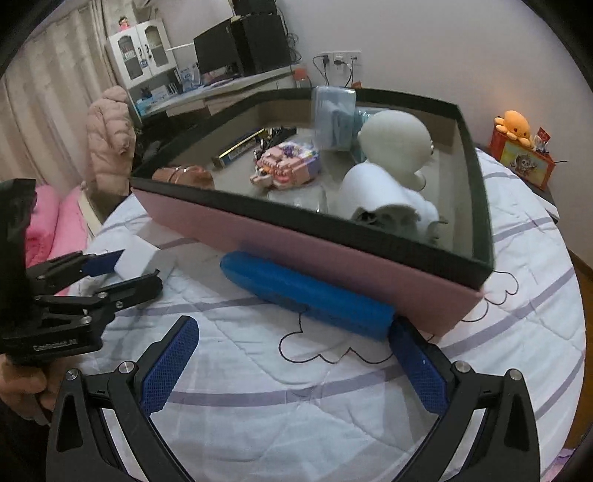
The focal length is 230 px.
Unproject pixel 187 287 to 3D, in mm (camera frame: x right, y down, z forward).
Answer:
(-74, 24, 150)

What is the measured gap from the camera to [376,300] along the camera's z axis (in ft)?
0.32

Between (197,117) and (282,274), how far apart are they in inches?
98.93

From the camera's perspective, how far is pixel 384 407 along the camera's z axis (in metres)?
0.08

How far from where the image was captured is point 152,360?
6.8 centimetres

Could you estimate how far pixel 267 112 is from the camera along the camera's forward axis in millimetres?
300

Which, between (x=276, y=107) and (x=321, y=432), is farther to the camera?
(x=276, y=107)

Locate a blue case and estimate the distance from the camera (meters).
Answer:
(305, 294), 0.110 meters

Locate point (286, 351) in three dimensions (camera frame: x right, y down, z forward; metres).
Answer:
(-0.003, 0.050, 0.111)

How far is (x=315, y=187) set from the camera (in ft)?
0.58

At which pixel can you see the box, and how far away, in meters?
(370, 267), 0.086 meters

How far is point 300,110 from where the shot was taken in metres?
0.27

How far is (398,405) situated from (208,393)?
97 millimetres

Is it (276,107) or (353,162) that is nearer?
(353,162)

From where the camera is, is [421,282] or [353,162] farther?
[353,162]

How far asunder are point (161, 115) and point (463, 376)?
2187mm

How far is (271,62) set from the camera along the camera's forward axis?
91.1 centimetres

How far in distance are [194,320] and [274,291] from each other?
4.4 centimetres

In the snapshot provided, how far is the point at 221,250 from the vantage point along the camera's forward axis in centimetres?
15.9
